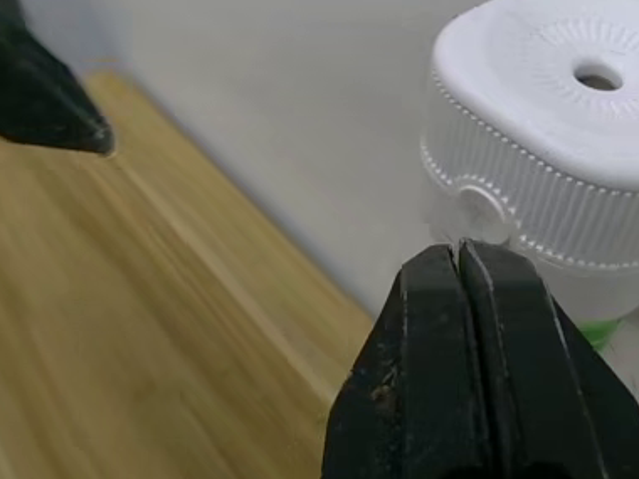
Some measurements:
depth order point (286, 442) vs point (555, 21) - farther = point (286, 442)
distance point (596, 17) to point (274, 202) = 338 mm
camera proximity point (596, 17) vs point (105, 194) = point (596, 17)
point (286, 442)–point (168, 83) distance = 308 mm
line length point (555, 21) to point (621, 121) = 34 mm
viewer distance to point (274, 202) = 457 mm
